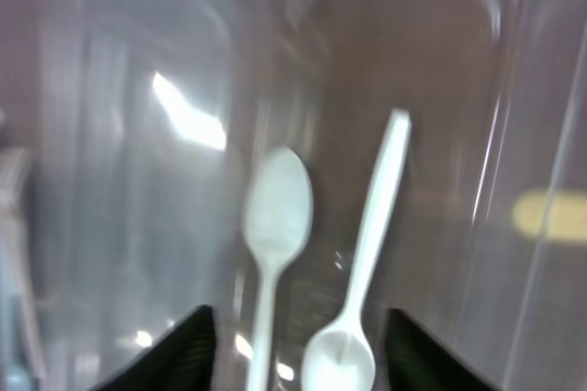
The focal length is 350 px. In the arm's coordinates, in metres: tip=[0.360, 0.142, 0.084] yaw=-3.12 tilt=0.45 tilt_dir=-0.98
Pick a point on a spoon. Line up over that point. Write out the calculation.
Spoon: pixel (277, 216)
Spot straight below the gripper: (346, 251)
Gap right in the image ≈ -0.038 m
Gap up in the image ≈ 0.018 m
Image right, in the arm's axes = (cos(yaw), sin(yaw)) = (cos(-3.12), sin(-3.12)) = (-1.000, -0.022)
Image up, in the arm's axes = (-sin(yaw), cos(yaw)) = (0.022, -1.000)
Move = gap right × image right + gap up × image up = -0.038 × (-1.000, -0.022) + 0.018 × (0.022, -1.000) = (0.038, -0.017) m
New position = tip + move = (0.360, 0.142) + (0.038, -0.017) = (0.398, 0.125) m
Distance to move = √(0.038² + (-0.017)²) = 0.042 m
Lined up before the move (within 0.02 m)? 0.042 ≥ 0.02, so no
